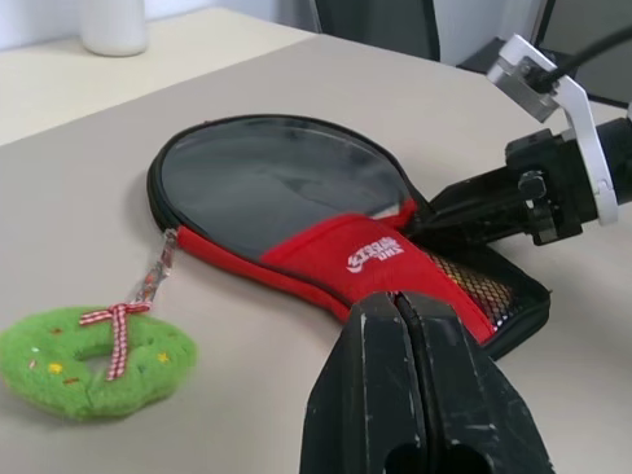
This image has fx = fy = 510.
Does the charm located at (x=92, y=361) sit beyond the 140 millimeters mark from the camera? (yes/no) yes
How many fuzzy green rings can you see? There is one fuzzy green ring.
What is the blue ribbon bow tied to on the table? The bow is red and white checked rather than blue, and it is tied to a fuzzy green ring.
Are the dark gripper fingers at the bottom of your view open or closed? Closed together
